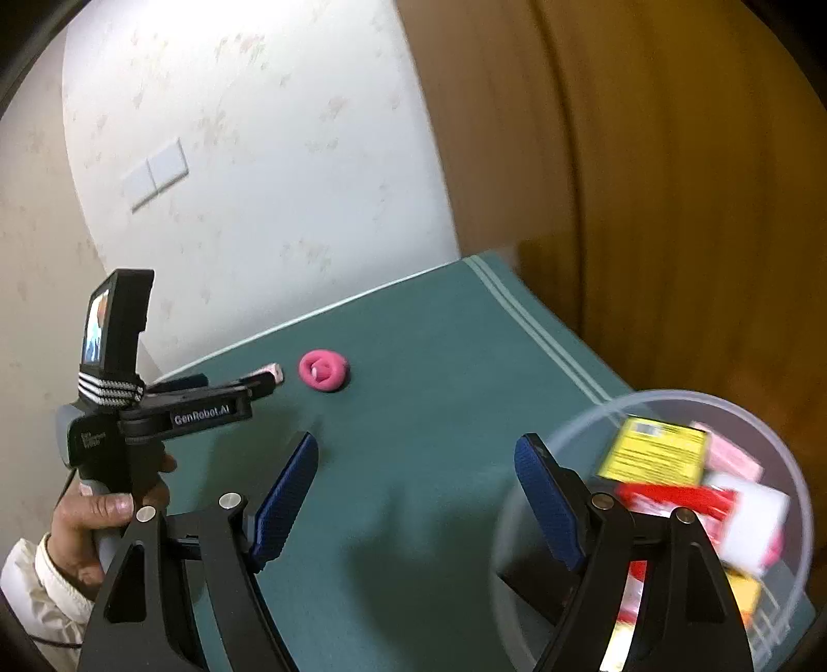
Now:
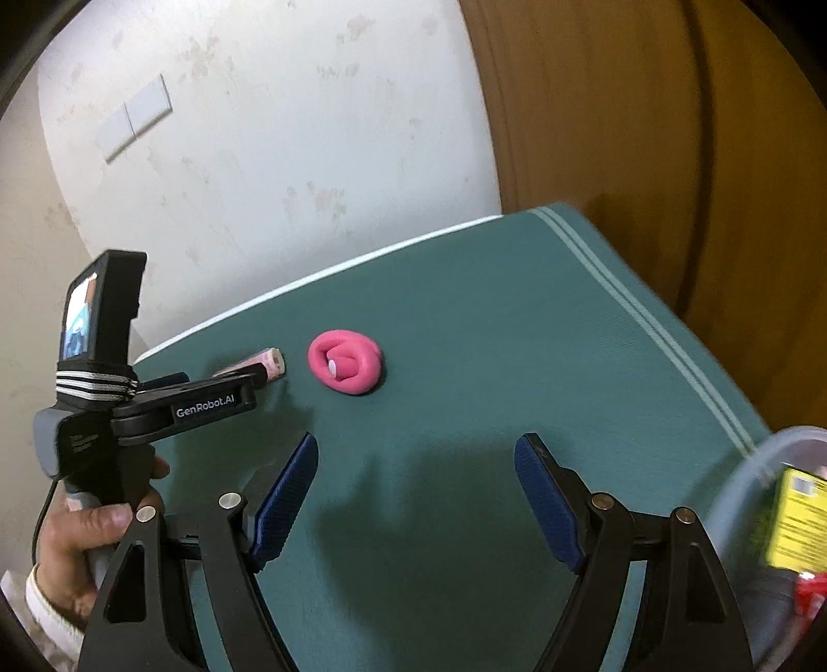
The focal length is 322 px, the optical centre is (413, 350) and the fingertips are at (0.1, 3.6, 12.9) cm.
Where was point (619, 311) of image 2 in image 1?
[519, 329]
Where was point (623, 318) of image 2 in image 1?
[522, 334]
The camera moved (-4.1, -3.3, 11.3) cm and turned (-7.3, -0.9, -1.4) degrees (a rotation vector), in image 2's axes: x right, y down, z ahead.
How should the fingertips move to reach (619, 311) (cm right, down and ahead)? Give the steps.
Match in image 1: (519, 329)
Lens distortion: too large to triangulate
Estimated depth ≈ 20.9 cm
Right of the camera ≈ 15.9 cm
Down from the camera ≈ -3.0 cm
From the fingertips = (right, down, depth) - fingertips = (15.9, -3.0, 20.9) - (0.1, 3.6, 12.9) = (15.8, -6.6, 8.0) cm
Between the fingers? no
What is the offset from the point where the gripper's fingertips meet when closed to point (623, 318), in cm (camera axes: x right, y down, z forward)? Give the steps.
Match in image 1: (522, 334)
Lens distortion: too large to triangulate
Estimated depth ≈ 20.5 cm
Right of the camera ≈ 15.9 cm
Down from the camera ≈ -2.4 cm
From the fingertips = (right, down, depth) - fingertips = (15.9, -2.4, 20.5) - (0.1, 3.6, 12.9) = (15.8, -6.0, 7.6) cm
Between the fingers? no
